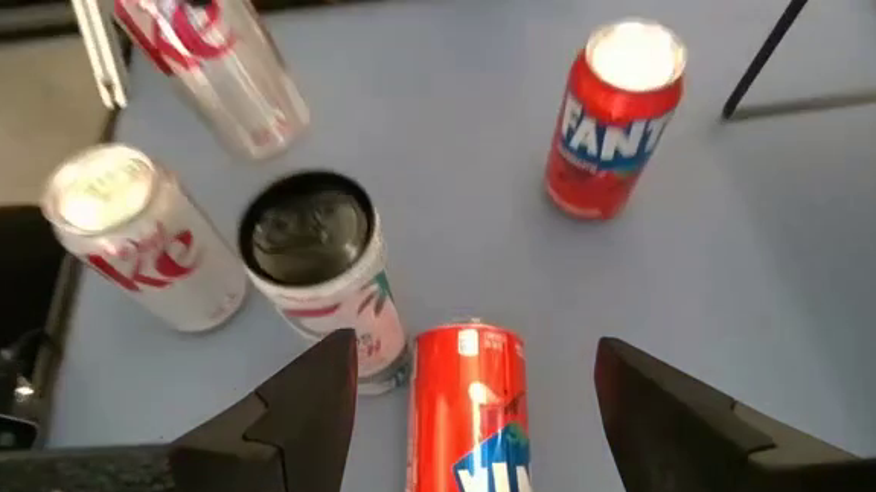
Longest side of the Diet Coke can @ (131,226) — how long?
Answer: I'd say 5 in.
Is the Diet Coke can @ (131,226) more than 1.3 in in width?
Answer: yes
